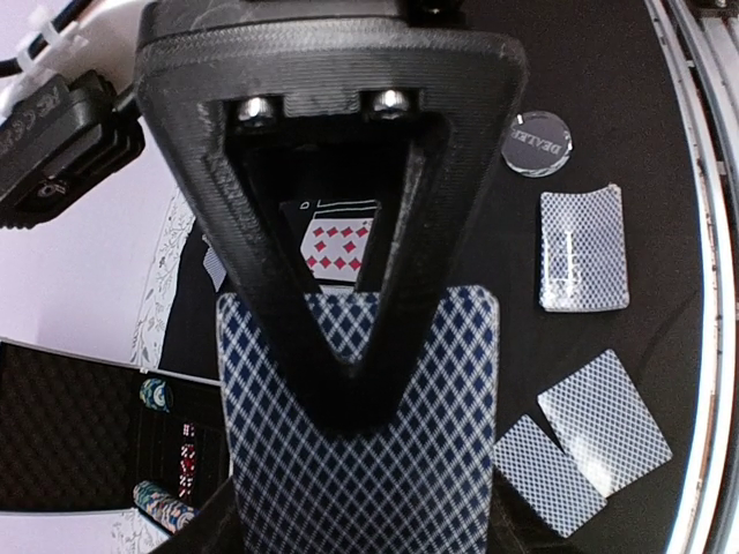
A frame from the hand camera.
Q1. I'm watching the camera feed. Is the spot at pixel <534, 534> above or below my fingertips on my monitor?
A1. below

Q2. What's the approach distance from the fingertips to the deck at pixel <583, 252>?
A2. around 0.162 meters

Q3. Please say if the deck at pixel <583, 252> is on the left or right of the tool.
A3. right

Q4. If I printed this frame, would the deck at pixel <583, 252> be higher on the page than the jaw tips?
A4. yes

